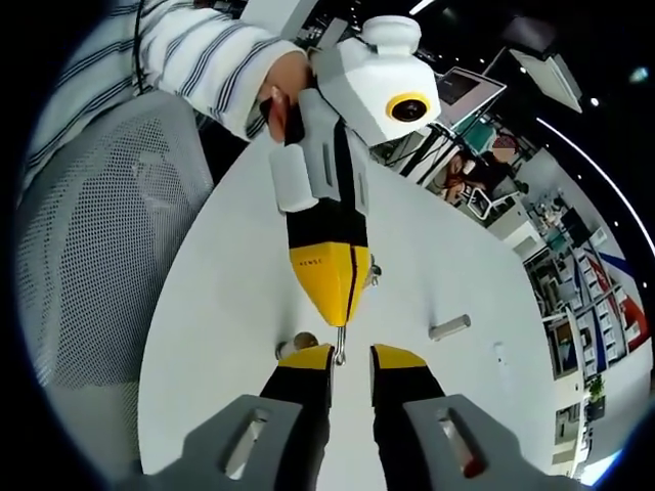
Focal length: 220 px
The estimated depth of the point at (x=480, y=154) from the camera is 137.0cm.
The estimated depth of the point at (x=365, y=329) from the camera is 25.1cm.
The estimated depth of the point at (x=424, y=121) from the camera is 11.8cm.
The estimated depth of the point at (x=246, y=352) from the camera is 17.8cm.
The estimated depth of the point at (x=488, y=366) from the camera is 30.9cm.
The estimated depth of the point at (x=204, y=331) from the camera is 16.8cm.
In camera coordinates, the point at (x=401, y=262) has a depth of 34.9cm.
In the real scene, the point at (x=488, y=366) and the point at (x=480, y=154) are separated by 167.7cm, point to point.
